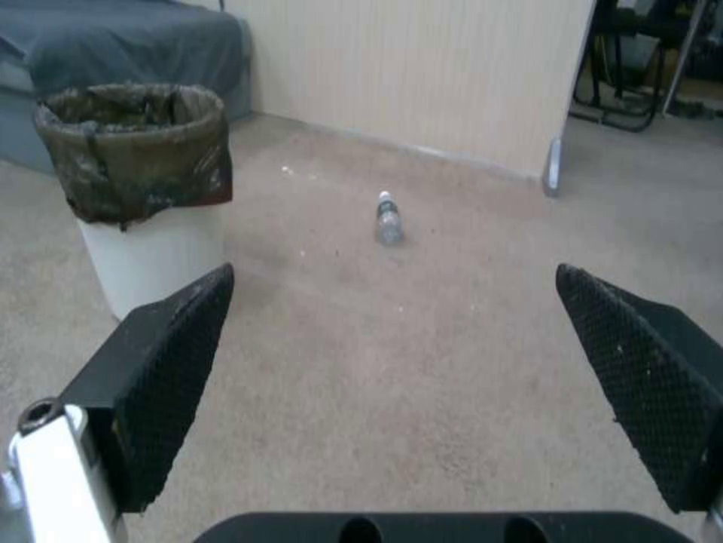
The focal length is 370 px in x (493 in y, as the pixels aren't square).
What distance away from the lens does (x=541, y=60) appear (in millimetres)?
1268

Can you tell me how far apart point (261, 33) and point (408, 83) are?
2.167 feet

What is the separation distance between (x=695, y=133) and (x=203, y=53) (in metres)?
2.741

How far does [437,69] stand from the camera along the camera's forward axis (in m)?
1.394

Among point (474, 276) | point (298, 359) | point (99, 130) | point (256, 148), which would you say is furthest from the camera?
point (256, 148)

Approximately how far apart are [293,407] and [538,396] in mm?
385

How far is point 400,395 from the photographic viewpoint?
571 millimetres

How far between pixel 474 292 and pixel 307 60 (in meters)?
1.141

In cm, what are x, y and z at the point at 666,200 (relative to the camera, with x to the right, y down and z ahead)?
(109.8, -19.1, 132.4)

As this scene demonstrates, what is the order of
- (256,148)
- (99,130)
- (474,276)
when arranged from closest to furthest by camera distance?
(99,130) < (474,276) < (256,148)

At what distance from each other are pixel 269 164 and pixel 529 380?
0.927m

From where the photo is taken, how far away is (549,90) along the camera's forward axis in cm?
129.4

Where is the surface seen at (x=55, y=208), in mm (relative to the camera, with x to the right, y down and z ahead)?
(-780, -119, 926)

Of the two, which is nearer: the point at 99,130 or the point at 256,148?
the point at 99,130

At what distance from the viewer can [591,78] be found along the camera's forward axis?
279.5 centimetres

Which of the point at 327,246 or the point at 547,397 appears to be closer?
the point at 547,397

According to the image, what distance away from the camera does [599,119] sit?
86.38 inches

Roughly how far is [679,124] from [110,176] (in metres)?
3.165

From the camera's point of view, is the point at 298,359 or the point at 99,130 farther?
the point at 298,359

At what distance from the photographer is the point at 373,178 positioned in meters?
1.211

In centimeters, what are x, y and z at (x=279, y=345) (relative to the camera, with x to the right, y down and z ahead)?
(-14.3, 9.5, 62.9)

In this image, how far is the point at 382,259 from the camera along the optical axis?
857 millimetres

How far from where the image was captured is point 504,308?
2.496 ft
